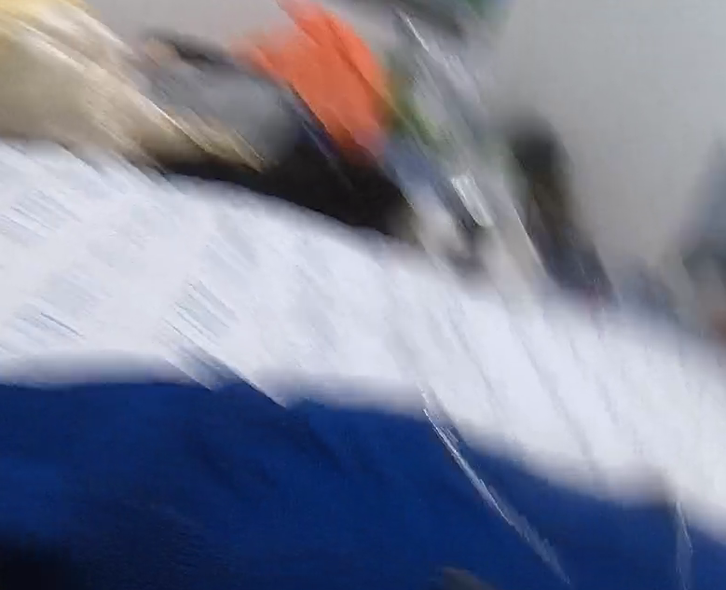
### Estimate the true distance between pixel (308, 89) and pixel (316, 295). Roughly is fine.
About 986 millimeters.

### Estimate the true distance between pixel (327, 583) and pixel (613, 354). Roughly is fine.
About 550 millimeters.

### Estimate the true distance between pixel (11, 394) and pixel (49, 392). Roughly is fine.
About 16 millimeters.

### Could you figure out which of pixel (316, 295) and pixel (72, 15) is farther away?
Pixel (72, 15).

